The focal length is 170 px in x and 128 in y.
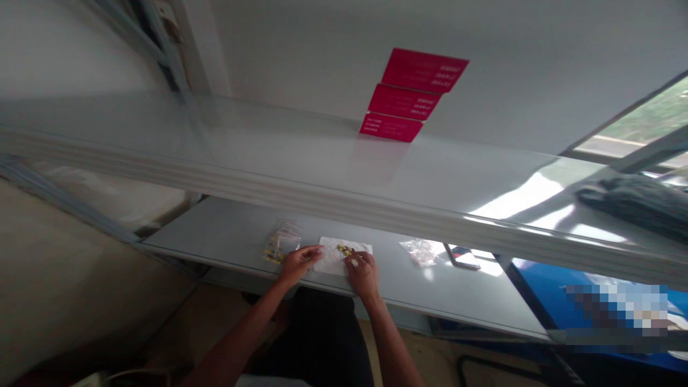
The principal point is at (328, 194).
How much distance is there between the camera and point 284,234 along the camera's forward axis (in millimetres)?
549

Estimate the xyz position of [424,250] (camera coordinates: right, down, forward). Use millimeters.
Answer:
(323, 251, 577)

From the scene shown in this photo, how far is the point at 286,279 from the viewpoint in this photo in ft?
1.285

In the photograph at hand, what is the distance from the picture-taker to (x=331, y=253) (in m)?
0.523

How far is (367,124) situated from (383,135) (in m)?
0.043

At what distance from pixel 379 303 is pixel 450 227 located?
370 mm

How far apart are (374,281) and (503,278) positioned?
0.466m

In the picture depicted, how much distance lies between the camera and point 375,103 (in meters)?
0.294

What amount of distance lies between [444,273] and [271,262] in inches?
20.79

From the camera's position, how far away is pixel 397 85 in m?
0.261

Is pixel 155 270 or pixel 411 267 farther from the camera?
pixel 155 270

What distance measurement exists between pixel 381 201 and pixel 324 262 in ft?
1.402

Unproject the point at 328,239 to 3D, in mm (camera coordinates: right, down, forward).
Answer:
(0, 199, 569)

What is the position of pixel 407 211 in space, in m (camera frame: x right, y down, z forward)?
(0.073, 0.021, 0.159)

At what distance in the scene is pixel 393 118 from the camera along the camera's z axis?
0.307 m

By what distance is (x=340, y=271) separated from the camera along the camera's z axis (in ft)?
1.587

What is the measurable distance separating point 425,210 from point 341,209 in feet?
0.253

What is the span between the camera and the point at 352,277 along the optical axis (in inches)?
17.63

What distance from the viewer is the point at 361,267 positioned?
0.440 meters
